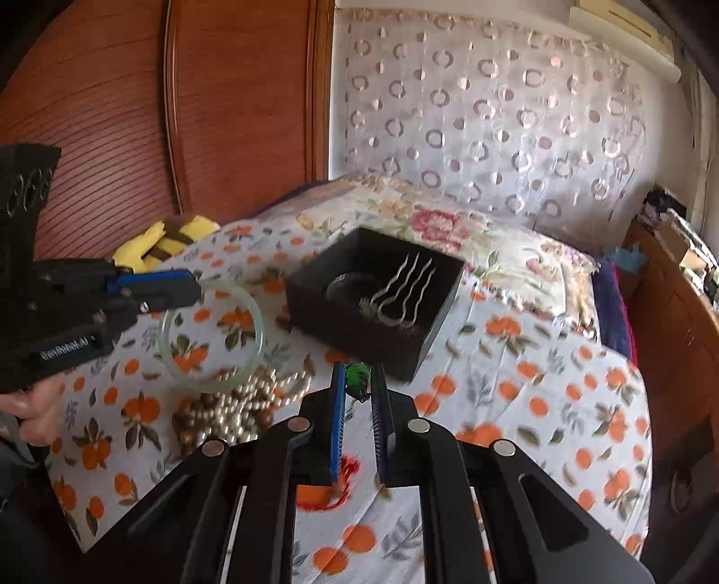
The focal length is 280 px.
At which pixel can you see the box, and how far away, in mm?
(359,332), 210 mm

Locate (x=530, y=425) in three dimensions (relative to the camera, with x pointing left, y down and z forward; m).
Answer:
(-0.147, 0.104, 0.185)

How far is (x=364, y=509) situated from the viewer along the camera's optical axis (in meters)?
0.143

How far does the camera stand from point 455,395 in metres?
0.212

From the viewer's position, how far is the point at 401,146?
6.091 feet

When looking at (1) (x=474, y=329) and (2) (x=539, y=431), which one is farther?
(1) (x=474, y=329)

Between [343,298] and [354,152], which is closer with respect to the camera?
[343,298]

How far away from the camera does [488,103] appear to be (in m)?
1.347

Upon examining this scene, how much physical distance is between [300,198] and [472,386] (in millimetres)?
1039

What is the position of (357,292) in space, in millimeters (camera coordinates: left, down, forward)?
(1, -11, 288)

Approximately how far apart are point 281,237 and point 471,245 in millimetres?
786

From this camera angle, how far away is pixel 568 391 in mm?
207

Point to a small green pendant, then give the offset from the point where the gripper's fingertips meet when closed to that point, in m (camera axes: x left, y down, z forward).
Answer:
(357, 374), offset (0.001, -0.006, -0.012)

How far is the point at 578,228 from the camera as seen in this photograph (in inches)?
57.98

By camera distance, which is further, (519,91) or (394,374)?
(519,91)

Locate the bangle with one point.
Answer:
(213, 332)

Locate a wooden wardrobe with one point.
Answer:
(135,112)

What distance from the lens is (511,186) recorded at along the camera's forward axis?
5.338ft

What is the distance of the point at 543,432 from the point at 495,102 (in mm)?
1997

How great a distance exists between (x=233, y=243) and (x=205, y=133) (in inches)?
25.92

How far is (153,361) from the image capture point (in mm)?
217
